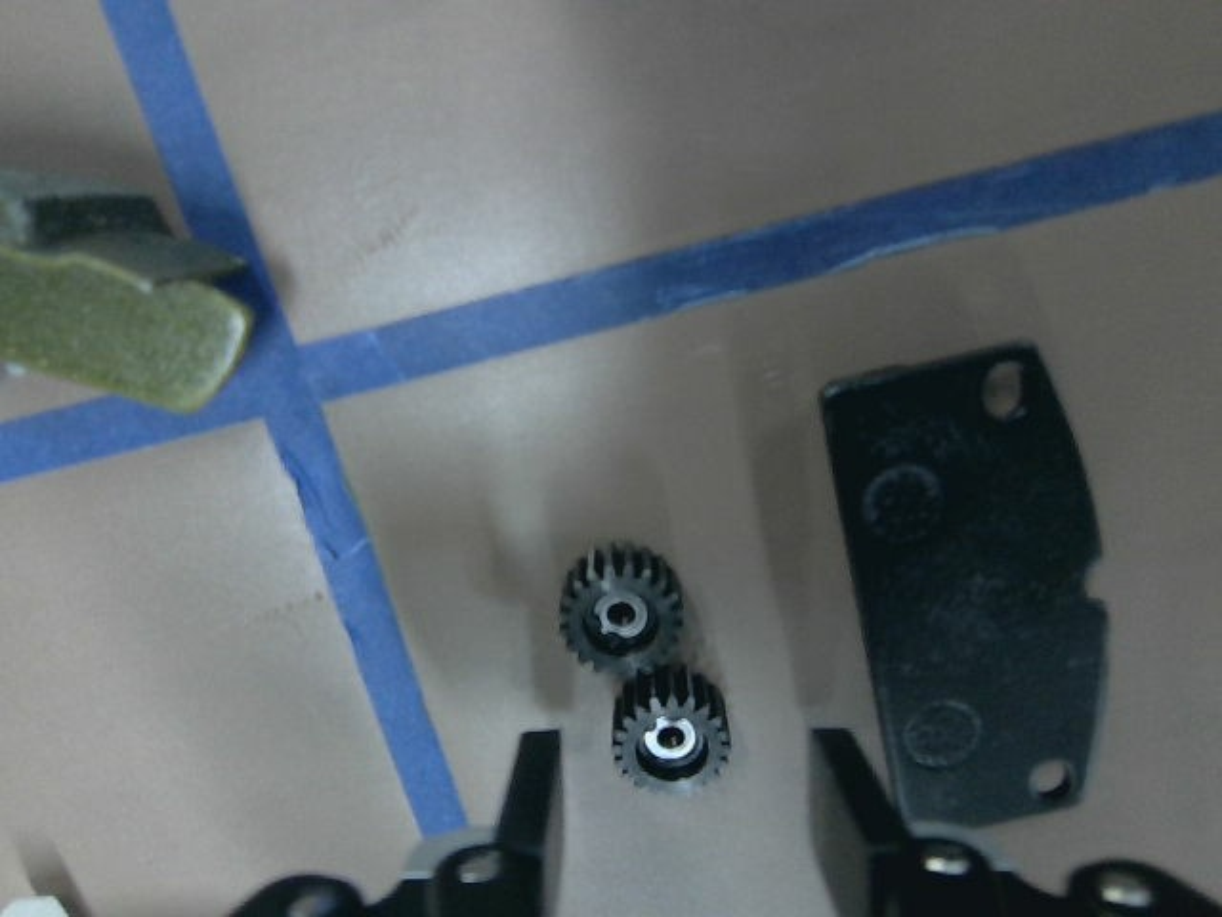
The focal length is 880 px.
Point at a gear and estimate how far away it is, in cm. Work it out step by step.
Position in the image: (673, 726)
Edge pixels: (672, 667), (672, 791)
Size in pixels = 791 - 667 = 124 px
Actual size ≈ 2.3 cm
Distance from the camera = focal length × actual size / size in pixels = 880 × 2.3 / 124 = 16.3 cm
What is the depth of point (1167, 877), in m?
0.104
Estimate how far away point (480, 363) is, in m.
0.149
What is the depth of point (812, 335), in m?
0.147
